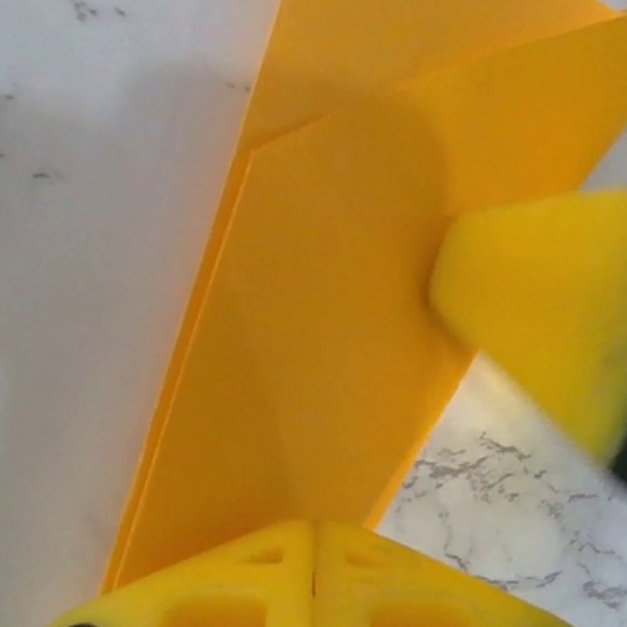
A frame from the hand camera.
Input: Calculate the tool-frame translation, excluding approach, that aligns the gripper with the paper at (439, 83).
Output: Right by 1.9 cm, up by 5.8 cm
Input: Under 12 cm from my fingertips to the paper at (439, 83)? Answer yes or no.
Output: Yes
